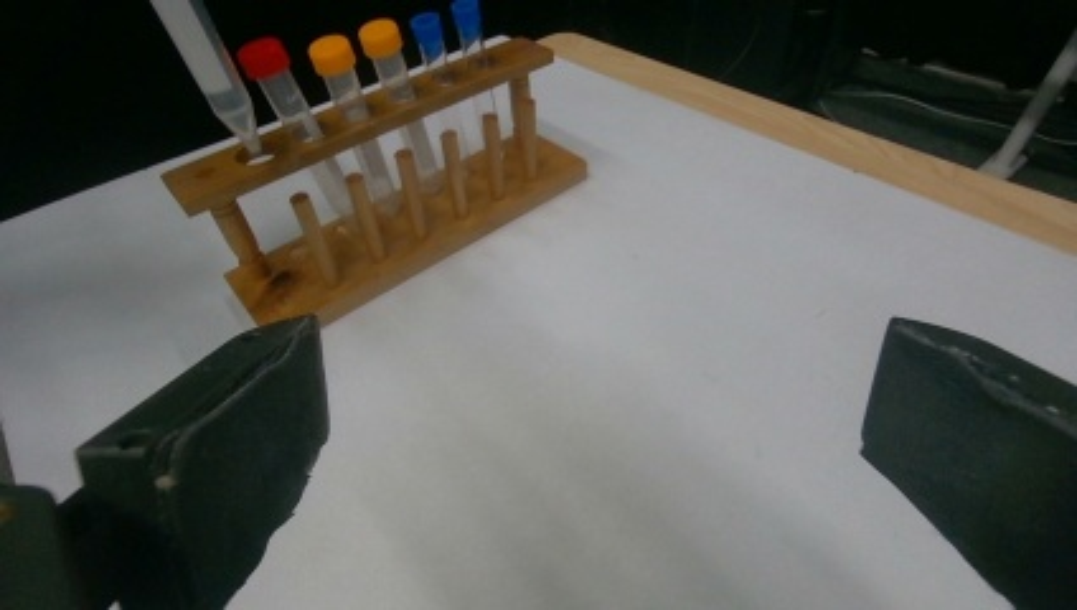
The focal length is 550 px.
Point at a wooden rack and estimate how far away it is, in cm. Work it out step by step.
Location: (361, 252)
Opposite edges: (360, 123), (417, 271)
Span in pixels = sqrt((417 - 360)^2 + (271 - 123)^2) = 159 px
Real span ≈ 8.8 cm
Distance from the camera = focal length * real span / span in pixels = 550 * 8.8 / 159 = 30.4 cm
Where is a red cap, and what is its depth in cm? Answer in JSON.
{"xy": [262, 57], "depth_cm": 25.9}
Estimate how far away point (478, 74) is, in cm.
33.8
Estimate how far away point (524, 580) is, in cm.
21.3
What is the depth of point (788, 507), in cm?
22.8
